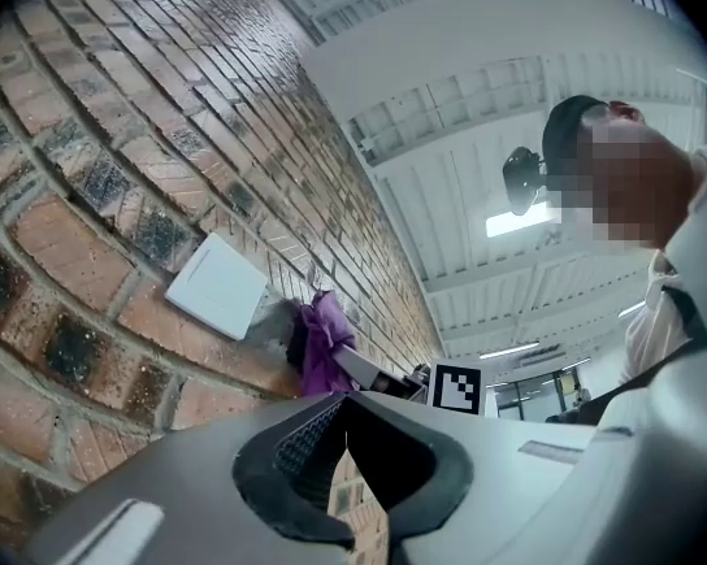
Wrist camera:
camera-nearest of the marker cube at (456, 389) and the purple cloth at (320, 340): The marker cube
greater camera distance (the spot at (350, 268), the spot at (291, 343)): The spot at (350, 268)
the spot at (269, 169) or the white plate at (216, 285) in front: The white plate at (216, 285)
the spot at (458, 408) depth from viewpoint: 6.7 in
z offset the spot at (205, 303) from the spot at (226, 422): 3.8 in
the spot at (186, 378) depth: 5.0 in
